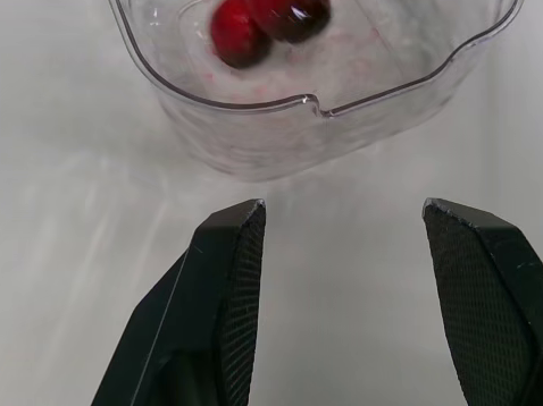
If I drew a straight line from the spot at (392, 151) to the spot at (165, 199), how long would it be? I need it in mm.
Answer: 113 mm.
Estimate the distance from the camera to the spot at (251, 79). I need it in mm.
Answer: 235 mm.
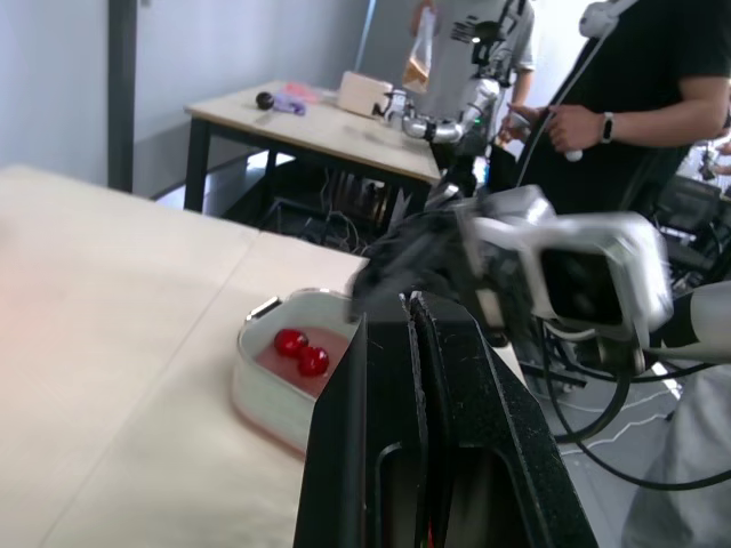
If I drew a straight line from the spot at (103, 17) to the spot at (620, 273), how long would it be? I need it in mm.
Answer: 1204 mm.
Estimate the distance from the camera to the spot at (620, 273). I need it in mm.
Answer: 194 mm.
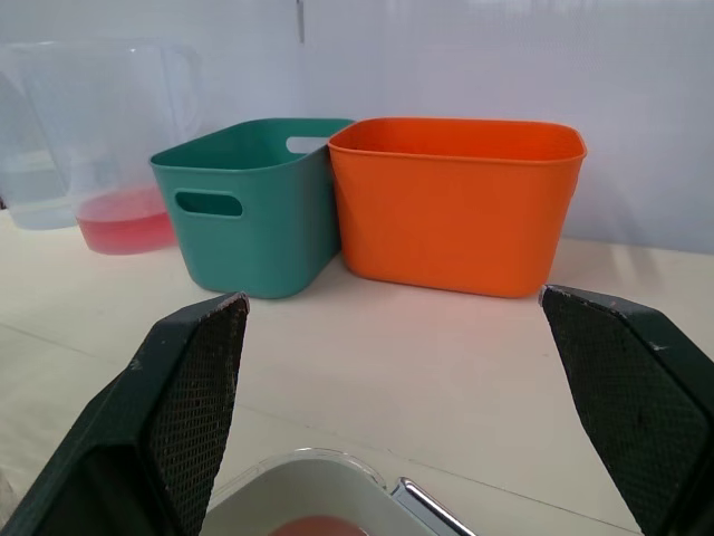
If I drew a straight line from the spot at (604, 452) to the spot at (174, 154), how long would it be? I need it in mm.
Answer: 498 mm.
Estimate the distance from the camera to the spot at (174, 154). I need it in mm.
Answer: 482 mm.
